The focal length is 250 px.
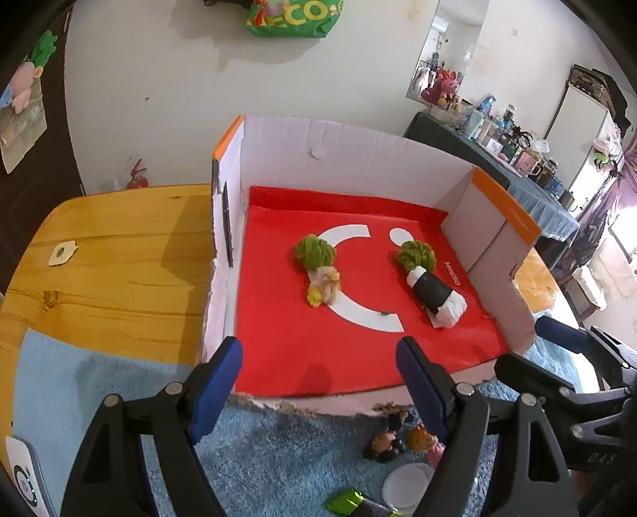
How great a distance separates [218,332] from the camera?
0.153 m

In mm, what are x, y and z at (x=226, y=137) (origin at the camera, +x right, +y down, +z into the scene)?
(-60, -91, 134)

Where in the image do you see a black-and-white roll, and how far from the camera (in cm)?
(434,290), 21.1 cm

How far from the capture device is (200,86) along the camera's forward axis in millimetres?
734

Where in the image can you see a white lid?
(406, 481)

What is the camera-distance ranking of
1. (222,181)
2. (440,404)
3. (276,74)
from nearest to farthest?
1. (440,404)
2. (222,181)
3. (276,74)

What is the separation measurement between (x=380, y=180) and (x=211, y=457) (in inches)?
11.87

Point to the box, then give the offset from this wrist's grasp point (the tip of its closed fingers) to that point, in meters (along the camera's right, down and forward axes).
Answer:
(358, 159), offset (0.043, -0.158, 0.106)

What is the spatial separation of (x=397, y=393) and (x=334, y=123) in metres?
0.237

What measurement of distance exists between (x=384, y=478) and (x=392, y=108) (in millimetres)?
1327

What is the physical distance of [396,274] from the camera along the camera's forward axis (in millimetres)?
243

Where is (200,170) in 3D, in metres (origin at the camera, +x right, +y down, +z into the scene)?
(-0.607, -0.540, 1.067)

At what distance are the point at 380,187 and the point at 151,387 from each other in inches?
11.65

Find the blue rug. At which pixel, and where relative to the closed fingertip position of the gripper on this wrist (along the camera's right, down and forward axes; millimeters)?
(279, 457), offset (-25, 81, -7)

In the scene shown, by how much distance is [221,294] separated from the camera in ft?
0.567

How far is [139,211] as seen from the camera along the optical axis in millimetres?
243

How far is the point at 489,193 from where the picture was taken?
22.4cm

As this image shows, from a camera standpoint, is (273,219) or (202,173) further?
(202,173)

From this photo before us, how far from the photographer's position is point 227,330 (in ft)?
0.566

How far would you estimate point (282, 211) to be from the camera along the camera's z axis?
0.268 m

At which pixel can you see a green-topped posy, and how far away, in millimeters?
[317, 263], 208 millimeters
